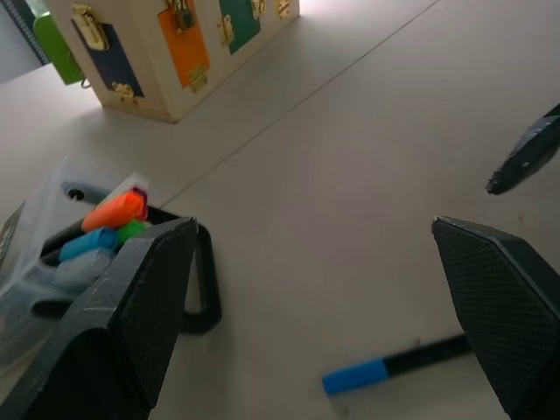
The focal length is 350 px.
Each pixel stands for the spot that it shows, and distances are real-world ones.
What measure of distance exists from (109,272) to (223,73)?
354mm

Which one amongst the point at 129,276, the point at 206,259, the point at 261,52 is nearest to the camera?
the point at 129,276

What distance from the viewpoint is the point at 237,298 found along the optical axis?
194 mm

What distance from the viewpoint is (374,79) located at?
33.2cm

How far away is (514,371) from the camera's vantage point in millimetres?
67

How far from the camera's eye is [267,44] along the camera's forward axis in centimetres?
42.6

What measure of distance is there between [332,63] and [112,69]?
0.721 feet

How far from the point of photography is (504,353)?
0.229 feet

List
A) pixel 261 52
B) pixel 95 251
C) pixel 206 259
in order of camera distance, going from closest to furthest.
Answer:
pixel 95 251 < pixel 206 259 < pixel 261 52

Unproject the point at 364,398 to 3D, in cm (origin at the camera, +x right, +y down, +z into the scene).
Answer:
(3.8, 8.4, 15.4)

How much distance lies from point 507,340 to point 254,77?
13.99 inches

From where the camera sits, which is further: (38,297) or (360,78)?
(360,78)

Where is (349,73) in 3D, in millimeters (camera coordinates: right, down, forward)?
(70, -137, 344)

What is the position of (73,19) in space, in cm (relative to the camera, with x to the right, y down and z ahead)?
(-18.3, -17.1, 30.5)

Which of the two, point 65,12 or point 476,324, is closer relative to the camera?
point 476,324

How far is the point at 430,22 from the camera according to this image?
397 millimetres

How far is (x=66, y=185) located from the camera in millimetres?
180

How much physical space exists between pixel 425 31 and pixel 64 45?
390 mm

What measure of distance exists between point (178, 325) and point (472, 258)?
72 mm

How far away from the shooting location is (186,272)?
92 millimetres

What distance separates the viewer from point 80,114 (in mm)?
388

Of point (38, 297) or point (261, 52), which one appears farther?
point (261, 52)

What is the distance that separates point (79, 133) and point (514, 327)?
0.40 metres
